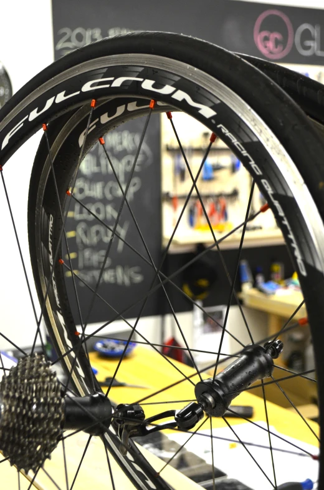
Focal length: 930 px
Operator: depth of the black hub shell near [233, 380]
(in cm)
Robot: About 85.0 cm.
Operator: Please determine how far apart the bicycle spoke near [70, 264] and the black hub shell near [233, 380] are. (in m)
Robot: I'd say 0.191 m.
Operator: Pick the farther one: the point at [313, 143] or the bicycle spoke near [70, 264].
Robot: The bicycle spoke near [70, 264], I'd say.
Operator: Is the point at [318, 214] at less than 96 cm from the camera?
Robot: Yes
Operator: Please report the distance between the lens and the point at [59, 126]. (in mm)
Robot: Roughly 888 mm.
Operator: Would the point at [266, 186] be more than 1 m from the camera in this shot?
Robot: No
